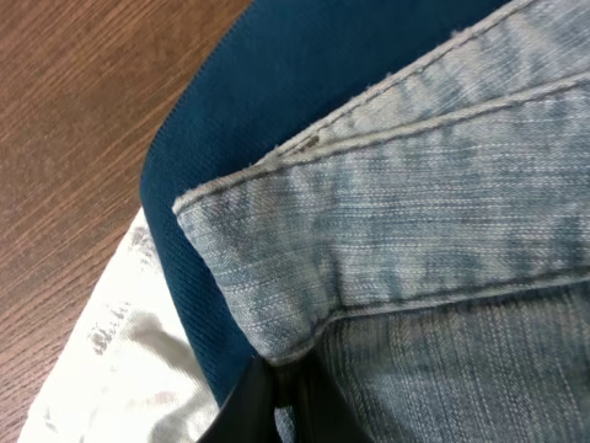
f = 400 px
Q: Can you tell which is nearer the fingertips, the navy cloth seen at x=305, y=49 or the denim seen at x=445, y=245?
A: the denim
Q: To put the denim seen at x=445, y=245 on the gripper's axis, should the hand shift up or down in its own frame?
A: up
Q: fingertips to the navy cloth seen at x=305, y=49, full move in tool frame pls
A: right by 0.3 cm / up by 6.8 cm / forward by 4.1 cm
